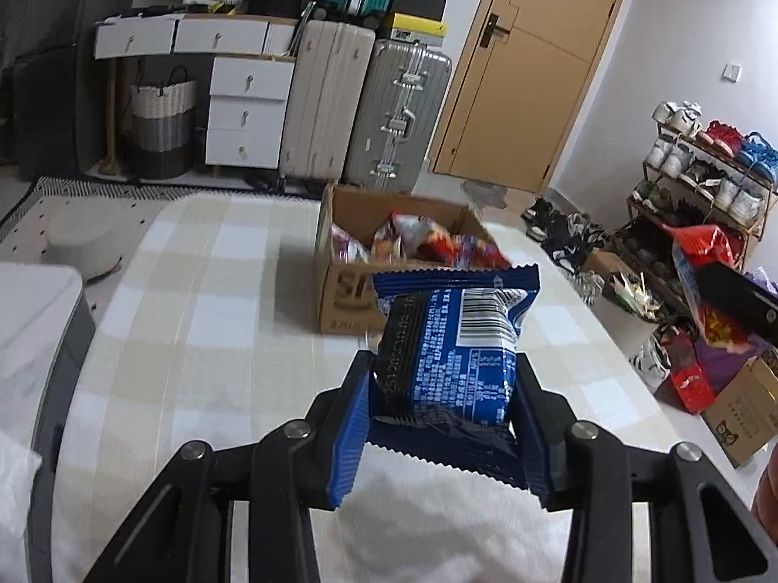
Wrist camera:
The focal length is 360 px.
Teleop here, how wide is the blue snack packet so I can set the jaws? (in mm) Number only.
46
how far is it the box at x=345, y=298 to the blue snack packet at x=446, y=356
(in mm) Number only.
297
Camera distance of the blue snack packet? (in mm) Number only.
113
